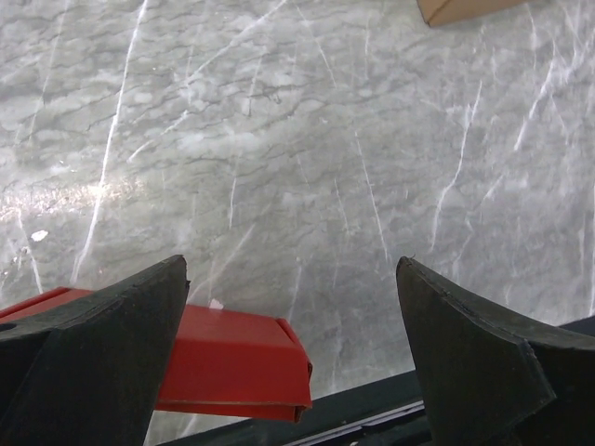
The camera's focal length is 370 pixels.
Query: is the spot at pixel [535, 20] more distant from the lens than the spot at pixel [137, 120]
Result: yes
Query: is the spot at pixel [254, 259] more distant from the lens than the spot at pixel [508, 130]
Result: no
Query: is the spot at pixel [242, 386] more distant from the lens than the spot at pixel [380, 330]
Result: no
Query: Estimate how far from the lens the spot at pixel [323, 429] is.
Result: 238 mm
